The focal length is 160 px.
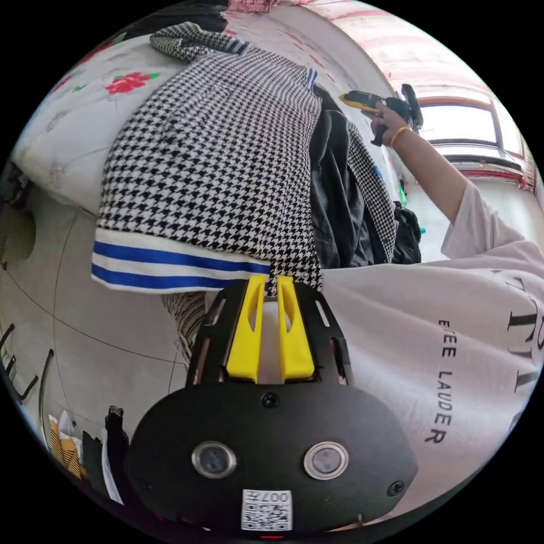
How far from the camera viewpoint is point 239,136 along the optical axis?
0.609 feet

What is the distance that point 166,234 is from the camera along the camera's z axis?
0.531 ft

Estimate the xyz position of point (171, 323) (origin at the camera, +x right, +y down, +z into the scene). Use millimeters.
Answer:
(-672, 300, 894)

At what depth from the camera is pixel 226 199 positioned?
203mm

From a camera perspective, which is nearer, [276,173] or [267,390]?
[267,390]

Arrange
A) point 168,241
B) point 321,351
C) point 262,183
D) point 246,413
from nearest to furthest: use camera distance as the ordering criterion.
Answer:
point 246,413, point 321,351, point 168,241, point 262,183

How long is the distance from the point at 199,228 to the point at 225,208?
47mm

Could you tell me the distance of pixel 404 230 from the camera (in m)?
0.730

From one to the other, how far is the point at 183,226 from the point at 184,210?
20mm

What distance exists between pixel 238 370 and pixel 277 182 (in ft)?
0.888

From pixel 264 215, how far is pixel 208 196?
0.089 metres

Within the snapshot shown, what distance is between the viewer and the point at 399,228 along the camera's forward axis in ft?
2.396

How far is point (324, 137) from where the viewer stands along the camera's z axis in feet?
0.988

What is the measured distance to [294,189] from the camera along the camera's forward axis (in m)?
0.262

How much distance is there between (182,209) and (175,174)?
1.85 inches

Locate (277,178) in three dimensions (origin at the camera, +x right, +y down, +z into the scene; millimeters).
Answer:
(5, -168, 242)

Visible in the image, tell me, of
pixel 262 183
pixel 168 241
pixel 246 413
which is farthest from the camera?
pixel 262 183

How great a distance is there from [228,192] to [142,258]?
142 millimetres

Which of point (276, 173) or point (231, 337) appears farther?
point (276, 173)

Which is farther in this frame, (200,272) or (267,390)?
(200,272)

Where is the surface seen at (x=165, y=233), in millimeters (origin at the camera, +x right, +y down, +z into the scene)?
(-131, -53, 160)

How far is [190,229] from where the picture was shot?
0.593ft

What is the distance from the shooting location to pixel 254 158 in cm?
21.1
